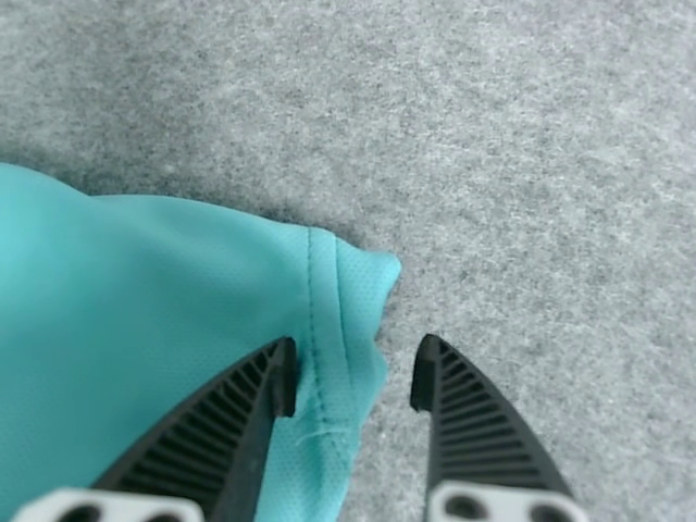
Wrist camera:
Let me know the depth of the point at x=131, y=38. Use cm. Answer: 16.7 cm.
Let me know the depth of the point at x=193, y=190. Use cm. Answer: 15.5 cm.
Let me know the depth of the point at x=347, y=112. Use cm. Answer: 16.6 cm.
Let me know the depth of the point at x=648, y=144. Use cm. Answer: 17.0 cm.
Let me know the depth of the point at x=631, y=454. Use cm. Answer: 14.3 cm.
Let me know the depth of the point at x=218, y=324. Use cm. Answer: 13.4 cm.
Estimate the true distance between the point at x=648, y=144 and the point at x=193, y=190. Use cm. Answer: 15.4 cm.
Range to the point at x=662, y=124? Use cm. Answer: 17.3 cm.
